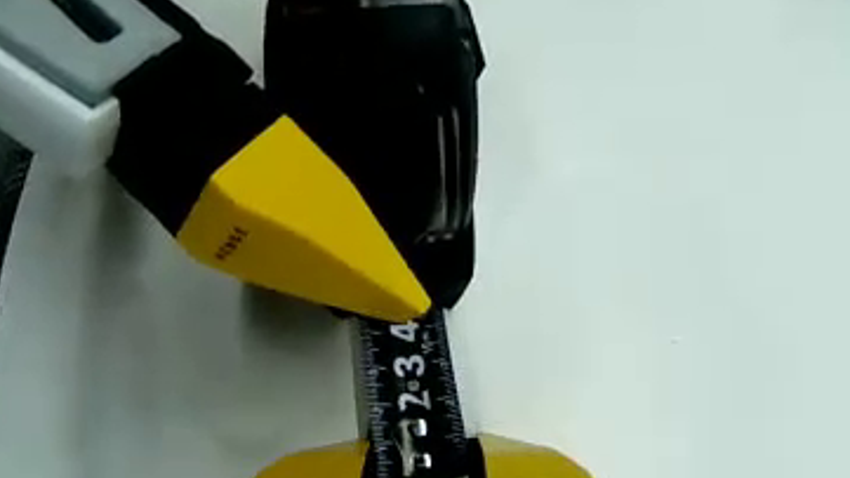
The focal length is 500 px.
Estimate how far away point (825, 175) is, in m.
0.161
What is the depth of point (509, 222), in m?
0.156
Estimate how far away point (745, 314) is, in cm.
13.6
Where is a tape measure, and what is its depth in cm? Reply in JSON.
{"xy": [406, 382], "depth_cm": 11.9}
